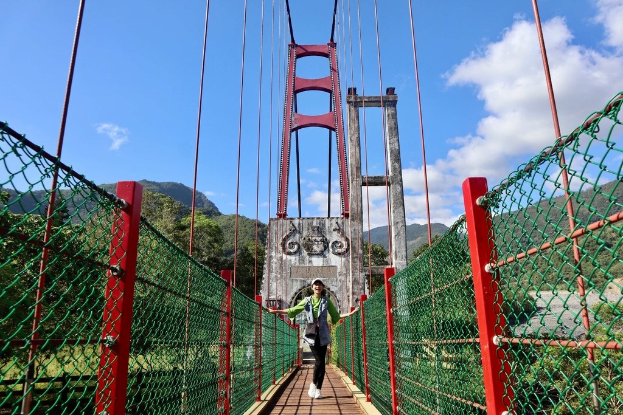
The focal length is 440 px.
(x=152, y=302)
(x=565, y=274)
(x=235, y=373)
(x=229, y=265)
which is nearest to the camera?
(x=565, y=274)

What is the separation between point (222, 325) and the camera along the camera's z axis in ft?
7.70

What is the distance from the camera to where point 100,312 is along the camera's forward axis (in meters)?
1.20

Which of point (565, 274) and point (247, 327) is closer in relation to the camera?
point (565, 274)

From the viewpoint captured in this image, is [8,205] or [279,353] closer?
[8,205]

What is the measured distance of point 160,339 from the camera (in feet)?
4.77

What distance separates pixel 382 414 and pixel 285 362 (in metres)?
3.92

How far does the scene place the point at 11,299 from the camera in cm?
373

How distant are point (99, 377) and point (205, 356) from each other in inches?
39.4

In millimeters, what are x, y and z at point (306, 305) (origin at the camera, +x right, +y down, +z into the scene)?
(-40, 757, 3385)

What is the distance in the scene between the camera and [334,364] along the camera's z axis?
328 inches

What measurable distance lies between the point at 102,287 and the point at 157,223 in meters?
19.2

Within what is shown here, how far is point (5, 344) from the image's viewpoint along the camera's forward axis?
726 mm

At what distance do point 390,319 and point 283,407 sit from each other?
1.36m

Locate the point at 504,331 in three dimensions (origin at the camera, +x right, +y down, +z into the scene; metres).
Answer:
(0.46, 0.30, 1.05)

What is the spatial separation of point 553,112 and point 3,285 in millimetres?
3938

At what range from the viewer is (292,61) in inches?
655

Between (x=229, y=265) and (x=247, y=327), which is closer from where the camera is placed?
(x=247, y=327)

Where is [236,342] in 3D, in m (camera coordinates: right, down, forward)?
(-0.47, 0.85, 2.75)

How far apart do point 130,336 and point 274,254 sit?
1070cm

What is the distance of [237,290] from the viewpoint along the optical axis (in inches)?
109

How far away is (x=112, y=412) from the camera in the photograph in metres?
1.04

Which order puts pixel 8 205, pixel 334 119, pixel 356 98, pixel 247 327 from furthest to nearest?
pixel 334 119
pixel 356 98
pixel 247 327
pixel 8 205
